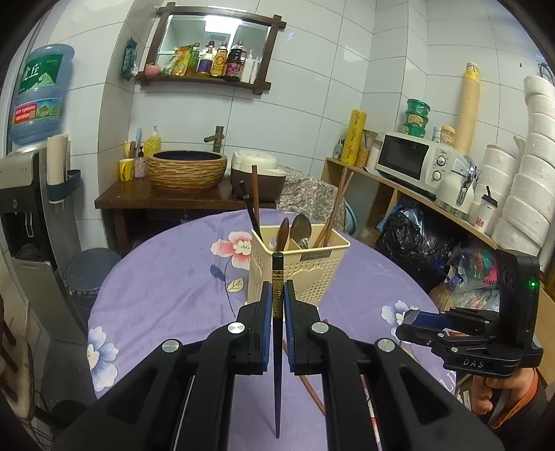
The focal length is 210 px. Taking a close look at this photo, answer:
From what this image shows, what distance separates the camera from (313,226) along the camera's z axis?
1.173 feet

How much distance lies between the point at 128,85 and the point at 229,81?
55.0 centimetres

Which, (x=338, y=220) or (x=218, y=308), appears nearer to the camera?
(x=218, y=308)

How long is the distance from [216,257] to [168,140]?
92.2 cm

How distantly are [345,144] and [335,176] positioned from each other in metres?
0.29

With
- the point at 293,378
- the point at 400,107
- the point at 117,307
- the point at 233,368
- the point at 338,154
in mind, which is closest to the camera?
the point at 233,368

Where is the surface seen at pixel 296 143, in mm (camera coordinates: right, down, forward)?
(117, -576, 1285)

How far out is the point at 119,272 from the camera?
0.34m

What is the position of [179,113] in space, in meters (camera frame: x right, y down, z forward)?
(-0.549, -0.662, 0.958)

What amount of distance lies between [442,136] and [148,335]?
1.29 metres

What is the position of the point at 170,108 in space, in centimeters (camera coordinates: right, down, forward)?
(-59.7, -68.8, 92.3)

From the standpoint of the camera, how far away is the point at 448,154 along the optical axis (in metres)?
0.66

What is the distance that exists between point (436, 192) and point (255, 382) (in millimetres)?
972

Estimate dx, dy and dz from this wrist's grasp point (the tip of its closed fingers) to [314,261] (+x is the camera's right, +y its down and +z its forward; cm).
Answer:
(5.1, 0.6, 16.8)

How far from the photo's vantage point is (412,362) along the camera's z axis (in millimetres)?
53

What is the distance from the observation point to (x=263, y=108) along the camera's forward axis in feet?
3.63

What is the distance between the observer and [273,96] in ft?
3.57

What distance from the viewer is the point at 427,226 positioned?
765 mm

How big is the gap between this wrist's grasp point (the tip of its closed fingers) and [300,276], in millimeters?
176

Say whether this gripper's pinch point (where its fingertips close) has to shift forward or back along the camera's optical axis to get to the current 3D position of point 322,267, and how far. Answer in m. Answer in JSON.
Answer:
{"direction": "forward", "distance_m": 0.184}

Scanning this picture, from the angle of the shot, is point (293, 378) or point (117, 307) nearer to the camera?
point (293, 378)

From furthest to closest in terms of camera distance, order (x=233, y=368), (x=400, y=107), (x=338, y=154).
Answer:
(x=338, y=154) → (x=400, y=107) → (x=233, y=368)

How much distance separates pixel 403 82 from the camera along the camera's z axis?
890 mm

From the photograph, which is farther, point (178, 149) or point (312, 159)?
point (312, 159)

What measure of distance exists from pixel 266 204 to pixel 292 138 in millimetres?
622

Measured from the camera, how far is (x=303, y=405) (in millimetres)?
215

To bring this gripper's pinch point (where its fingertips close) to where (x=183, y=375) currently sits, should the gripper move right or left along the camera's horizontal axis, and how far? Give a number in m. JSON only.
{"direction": "left", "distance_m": 0.035}
